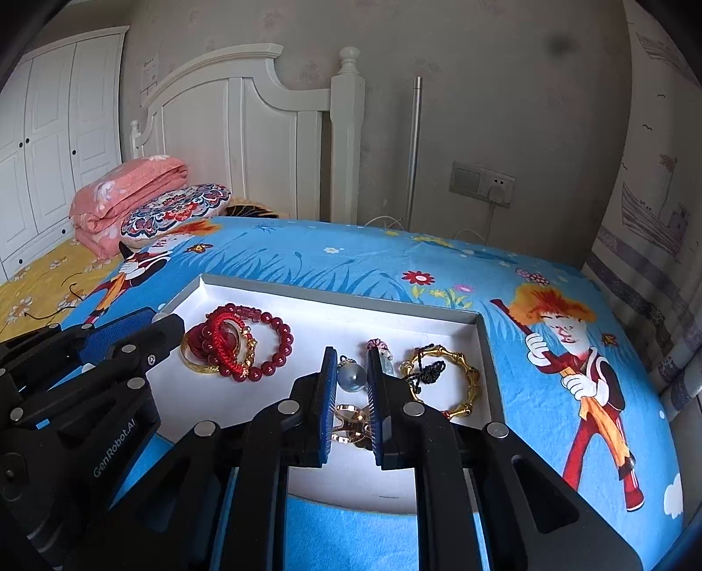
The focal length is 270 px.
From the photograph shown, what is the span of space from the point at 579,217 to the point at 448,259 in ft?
1.719

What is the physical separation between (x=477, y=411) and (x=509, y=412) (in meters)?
0.035

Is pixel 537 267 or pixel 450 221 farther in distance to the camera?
pixel 450 221

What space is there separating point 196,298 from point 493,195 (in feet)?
2.299

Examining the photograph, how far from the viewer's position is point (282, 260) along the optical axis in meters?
0.354

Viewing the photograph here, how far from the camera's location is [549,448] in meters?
0.142

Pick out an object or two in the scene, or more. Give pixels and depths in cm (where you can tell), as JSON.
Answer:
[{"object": "tray", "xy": [342, 322], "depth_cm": 24.7}, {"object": "blue cloth", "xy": [373, 259], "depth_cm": 36.6}, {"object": "gold bamboo bangle", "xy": [465, 382]}, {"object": "grey-blue pearl", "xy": [352, 374], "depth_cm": 11.9}]

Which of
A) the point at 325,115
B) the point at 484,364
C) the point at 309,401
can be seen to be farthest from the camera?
the point at 325,115

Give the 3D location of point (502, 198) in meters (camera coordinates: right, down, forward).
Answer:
(0.395, -0.243, 0.613)

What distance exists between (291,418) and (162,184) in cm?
122.4

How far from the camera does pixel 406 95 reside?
1.885 feet

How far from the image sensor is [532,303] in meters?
0.293

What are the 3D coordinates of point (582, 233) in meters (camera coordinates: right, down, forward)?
(0.640, -0.158, 0.540)

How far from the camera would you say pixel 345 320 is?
0.247 m

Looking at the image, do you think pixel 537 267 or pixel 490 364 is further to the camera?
pixel 537 267

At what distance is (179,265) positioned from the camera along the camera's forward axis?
0.333 m

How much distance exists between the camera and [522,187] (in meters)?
0.574

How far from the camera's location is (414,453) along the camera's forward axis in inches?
2.54
